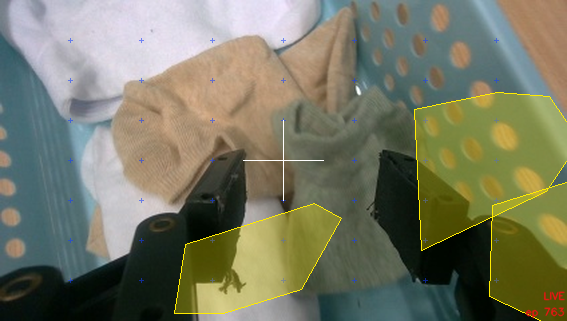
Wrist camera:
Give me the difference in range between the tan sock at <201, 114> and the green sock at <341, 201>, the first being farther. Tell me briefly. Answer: 31 millimetres more distance.
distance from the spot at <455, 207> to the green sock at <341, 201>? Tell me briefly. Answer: That's roughly 52 millimetres.
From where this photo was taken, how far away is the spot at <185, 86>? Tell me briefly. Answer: Looks like 153 millimetres.
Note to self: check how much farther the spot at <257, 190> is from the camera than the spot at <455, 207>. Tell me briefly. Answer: It's 67 millimetres deeper.
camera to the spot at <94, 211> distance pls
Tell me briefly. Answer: Estimated at 149 millimetres.
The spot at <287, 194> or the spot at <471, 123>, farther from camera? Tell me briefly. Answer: I'd go with the spot at <287, 194>.
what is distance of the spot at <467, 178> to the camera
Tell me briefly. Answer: Maybe 113 millimetres.
